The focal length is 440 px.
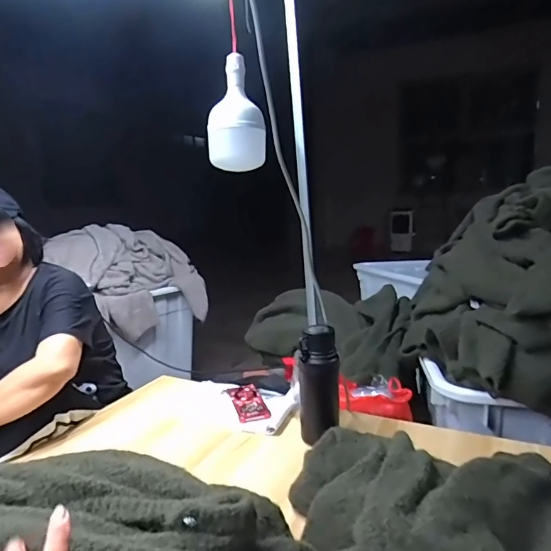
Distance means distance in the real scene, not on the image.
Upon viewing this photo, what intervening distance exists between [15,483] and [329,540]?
0.412 meters

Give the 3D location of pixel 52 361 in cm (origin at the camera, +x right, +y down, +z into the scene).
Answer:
(-45.9, 17.7, 89.8)

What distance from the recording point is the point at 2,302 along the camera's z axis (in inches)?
41.40

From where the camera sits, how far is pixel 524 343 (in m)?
0.908

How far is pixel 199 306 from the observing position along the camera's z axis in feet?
6.751

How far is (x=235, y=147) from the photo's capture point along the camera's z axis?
0.903m

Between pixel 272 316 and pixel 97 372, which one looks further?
pixel 272 316

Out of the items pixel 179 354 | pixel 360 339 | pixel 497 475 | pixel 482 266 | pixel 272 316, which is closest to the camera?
pixel 497 475

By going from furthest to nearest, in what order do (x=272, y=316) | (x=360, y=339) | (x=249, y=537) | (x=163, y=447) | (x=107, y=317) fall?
(x=107, y=317) > (x=272, y=316) > (x=360, y=339) > (x=163, y=447) > (x=249, y=537)

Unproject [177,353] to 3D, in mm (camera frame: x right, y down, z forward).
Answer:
(-490, 390, 2171)

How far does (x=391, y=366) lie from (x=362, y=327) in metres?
0.195

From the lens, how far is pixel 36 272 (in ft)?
3.590

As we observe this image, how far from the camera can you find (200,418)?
100.7 centimetres

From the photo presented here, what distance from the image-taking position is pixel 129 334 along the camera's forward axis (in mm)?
1915

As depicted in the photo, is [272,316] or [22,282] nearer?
[22,282]

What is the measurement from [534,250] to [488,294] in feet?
0.461

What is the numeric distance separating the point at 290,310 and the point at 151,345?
2.964ft

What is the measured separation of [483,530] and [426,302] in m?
0.728

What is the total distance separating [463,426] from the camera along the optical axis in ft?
3.357

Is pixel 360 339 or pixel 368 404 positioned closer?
pixel 368 404

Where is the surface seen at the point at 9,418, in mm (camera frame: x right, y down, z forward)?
(-517, 279, 848)

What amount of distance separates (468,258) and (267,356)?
74.7cm

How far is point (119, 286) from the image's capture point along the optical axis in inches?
75.73
